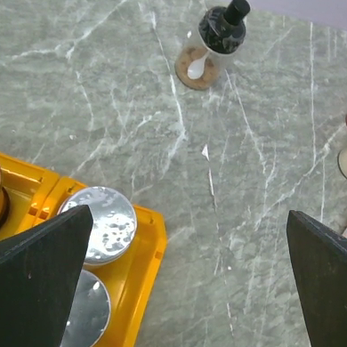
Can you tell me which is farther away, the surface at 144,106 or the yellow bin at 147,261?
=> the surface at 144,106
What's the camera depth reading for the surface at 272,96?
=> 57.0 cm
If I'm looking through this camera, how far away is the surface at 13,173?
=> 35.8 cm
